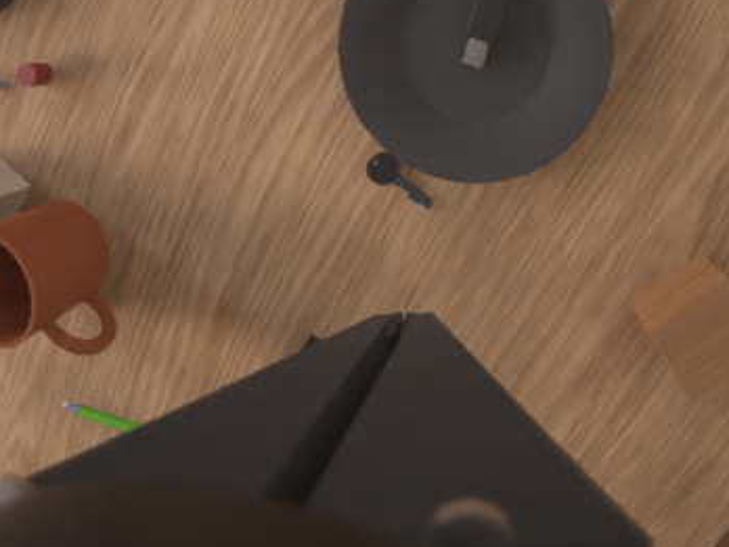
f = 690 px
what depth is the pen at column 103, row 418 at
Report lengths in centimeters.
48.5 cm
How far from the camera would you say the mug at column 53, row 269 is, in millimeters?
387 mm
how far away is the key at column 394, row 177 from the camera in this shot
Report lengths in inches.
15.9 in
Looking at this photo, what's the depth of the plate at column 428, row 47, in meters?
0.379 m
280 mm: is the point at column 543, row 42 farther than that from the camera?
Yes
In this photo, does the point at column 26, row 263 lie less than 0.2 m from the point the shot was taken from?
No
